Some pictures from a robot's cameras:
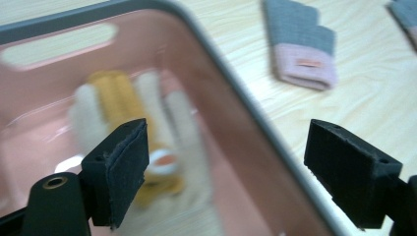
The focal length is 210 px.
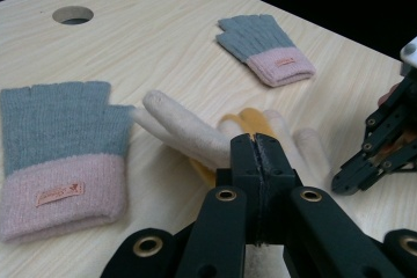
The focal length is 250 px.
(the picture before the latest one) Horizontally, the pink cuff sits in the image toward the right.
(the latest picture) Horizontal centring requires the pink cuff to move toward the right.
